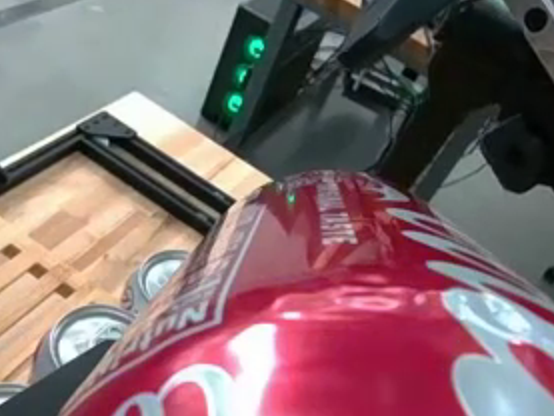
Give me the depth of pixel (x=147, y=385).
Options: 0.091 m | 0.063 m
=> 0.063 m
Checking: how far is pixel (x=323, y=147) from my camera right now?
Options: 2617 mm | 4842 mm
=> 2617 mm
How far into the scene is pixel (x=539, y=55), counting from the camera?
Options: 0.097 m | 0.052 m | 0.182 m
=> 0.182 m
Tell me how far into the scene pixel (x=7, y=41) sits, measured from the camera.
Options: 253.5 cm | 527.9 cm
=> 253.5 cm
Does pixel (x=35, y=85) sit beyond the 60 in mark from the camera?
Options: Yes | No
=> Yes
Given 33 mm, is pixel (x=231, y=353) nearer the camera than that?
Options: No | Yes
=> No
